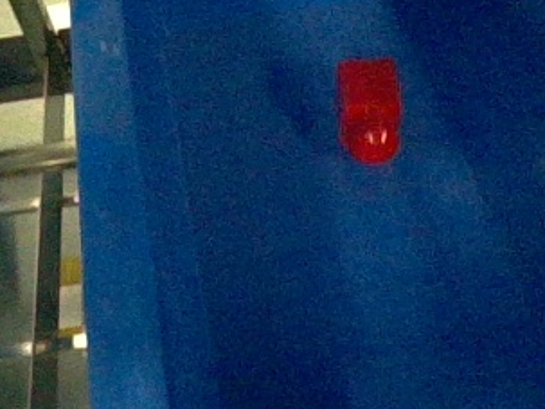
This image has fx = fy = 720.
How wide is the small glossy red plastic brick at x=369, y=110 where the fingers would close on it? ~3.5 cm
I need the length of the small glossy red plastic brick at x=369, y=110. ~6.0 cm
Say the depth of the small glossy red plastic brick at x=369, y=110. ~39.1 cm
